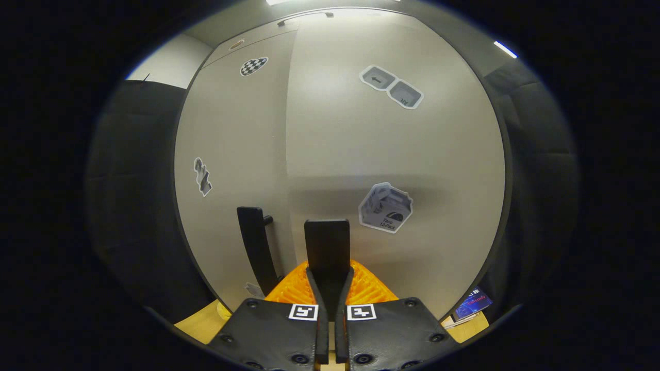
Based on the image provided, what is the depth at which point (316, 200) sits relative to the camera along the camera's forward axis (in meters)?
0.139

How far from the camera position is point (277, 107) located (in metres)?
0.160

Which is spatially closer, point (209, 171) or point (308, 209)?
point (308, 209)

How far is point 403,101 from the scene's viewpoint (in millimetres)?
121

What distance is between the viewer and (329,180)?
136mm

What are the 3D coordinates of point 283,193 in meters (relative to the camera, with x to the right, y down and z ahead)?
(-0.052, 0.005, 0.171)

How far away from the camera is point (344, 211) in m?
0.139

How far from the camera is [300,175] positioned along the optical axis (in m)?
0.139

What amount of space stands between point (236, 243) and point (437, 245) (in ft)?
0.816

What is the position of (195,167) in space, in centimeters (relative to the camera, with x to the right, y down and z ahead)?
(-20.8, -3.7, 18.6)

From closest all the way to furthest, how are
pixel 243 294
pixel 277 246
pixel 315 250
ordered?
pixel 315 250 → pixel 277 246 → pixel 243 294

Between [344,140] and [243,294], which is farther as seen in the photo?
[243,294]

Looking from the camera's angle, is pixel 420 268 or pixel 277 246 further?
pixel 277 246

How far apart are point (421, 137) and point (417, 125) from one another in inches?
0.50

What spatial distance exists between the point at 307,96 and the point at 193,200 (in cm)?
24.0

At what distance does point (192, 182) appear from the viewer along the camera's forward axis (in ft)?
0.622

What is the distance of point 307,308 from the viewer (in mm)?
57

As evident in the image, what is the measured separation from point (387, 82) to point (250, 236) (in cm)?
21.7

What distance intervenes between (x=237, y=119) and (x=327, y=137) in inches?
5.25

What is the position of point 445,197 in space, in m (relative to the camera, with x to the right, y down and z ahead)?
(0.105, 0.008, 0.127)

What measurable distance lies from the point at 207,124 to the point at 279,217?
0.635ft

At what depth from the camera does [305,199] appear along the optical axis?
14.1 centimetres

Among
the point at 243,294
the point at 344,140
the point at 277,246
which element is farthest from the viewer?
the point at 243,294
